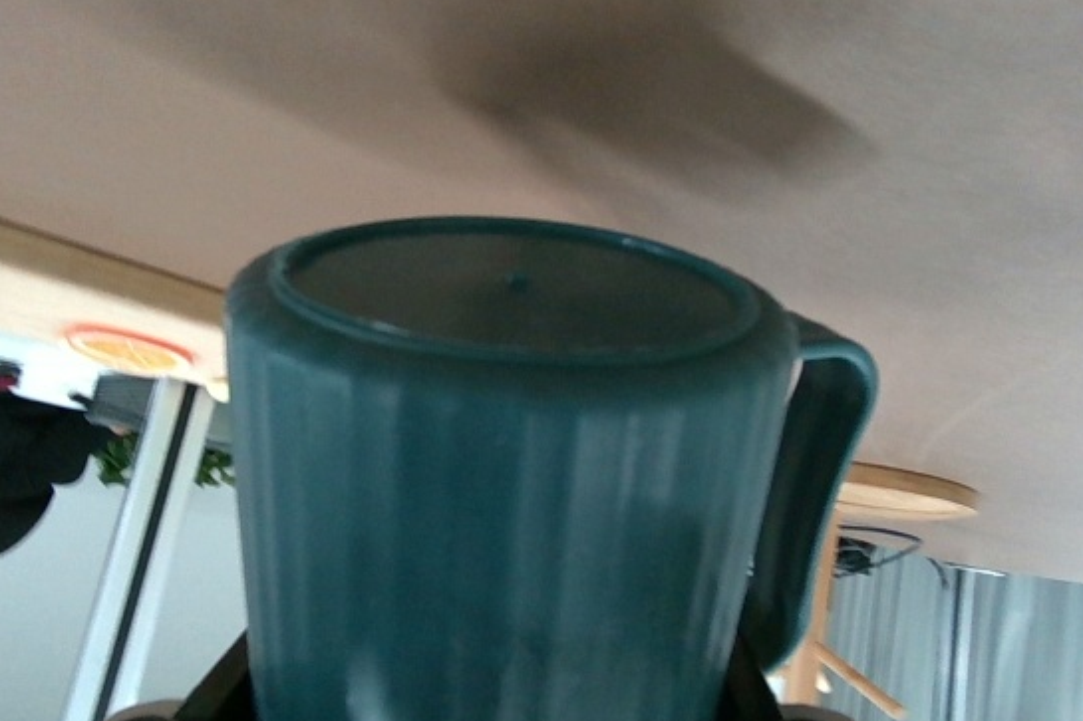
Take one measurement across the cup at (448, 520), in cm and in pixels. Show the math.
Real size ~ 6.8 cm
Endpoints: (241, 534), (763, 499)
Apparent size = sqrt((763 - 241)**2 + (534 - 499)**2) = 523 px
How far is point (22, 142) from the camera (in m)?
0.191
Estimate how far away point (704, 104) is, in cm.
12.0
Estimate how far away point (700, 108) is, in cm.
12.1
